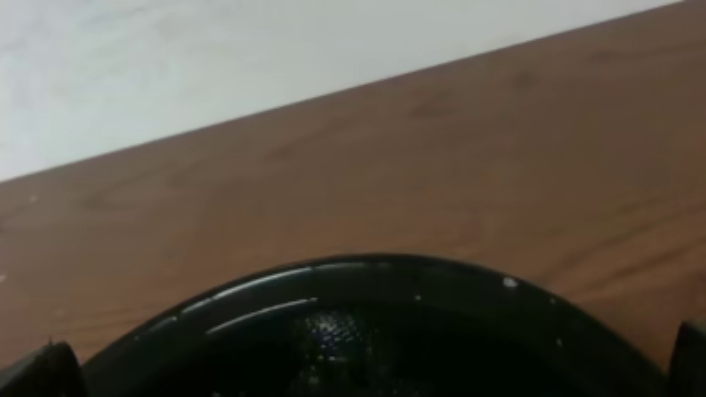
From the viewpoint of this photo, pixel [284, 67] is 591 mm away.
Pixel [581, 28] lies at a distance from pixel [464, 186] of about 269 mm.
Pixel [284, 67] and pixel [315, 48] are 37 mm apart.
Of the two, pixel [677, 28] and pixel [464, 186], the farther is pixel [677, 28].
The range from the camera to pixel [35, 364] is 87 mm.
